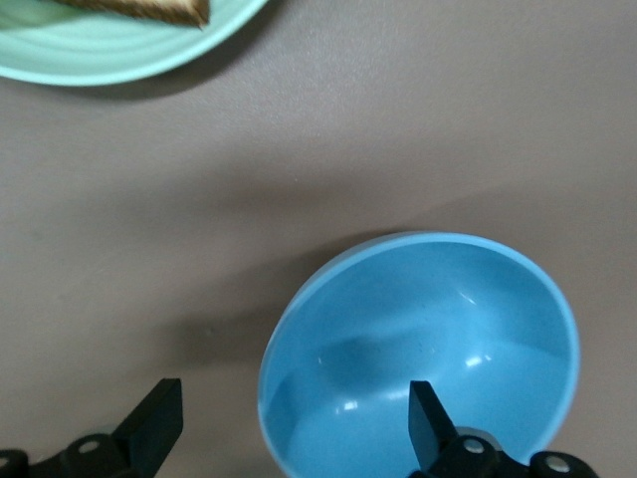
From the lens, pixel (581,268) is about 21 cm away.
Of pixel (354,245) and pixel (158,455), the one with the larger depth is pixel (354,245).
Pixel (129,280) has a depth from the camera of 19 cm.
The distance between the lens and pixel (230,133) is 17 cm.
Pixel (271,86) has a depth from the camera of 17 cm.
Taking depth into account, pixel (230,133) and pixel (581,268) are 20 cm apart.
